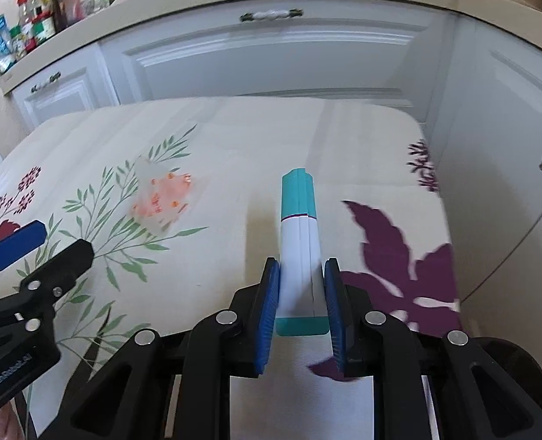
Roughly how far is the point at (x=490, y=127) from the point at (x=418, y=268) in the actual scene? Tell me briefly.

About 46.3cm, straight-line.

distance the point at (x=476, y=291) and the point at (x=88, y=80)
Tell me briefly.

About 104.6cm.

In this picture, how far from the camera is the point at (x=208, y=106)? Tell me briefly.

30.9cm.

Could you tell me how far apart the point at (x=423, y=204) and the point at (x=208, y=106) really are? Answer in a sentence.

They're about 26.7cm apart.

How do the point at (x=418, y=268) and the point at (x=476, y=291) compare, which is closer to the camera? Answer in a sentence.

It's the point at (x=418, y=268).

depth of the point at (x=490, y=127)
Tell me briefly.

Somewhere near 37.8cm.

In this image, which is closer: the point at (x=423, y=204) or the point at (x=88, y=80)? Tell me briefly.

The point at (x=423, y=204), by the look of it.

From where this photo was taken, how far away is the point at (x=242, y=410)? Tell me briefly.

About 10.8cm from the camera.

